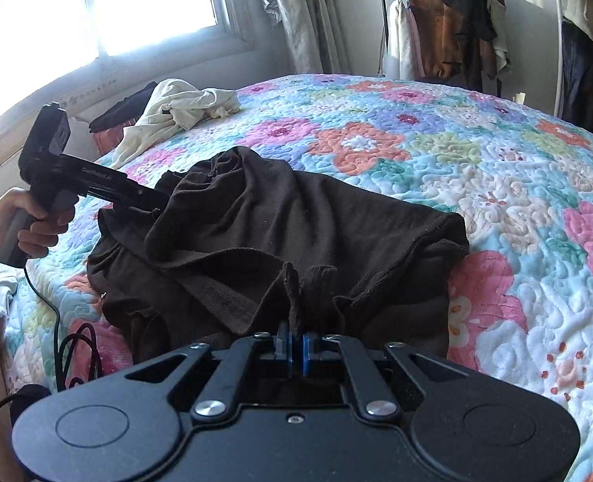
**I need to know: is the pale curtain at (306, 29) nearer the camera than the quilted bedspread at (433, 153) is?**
No.

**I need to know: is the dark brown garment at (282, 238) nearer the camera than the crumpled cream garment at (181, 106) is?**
Yes.

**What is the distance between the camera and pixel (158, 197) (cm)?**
29.5

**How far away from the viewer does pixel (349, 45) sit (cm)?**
141.9

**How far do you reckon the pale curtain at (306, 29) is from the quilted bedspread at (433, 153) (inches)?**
50.6

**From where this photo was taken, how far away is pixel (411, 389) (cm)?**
6.3

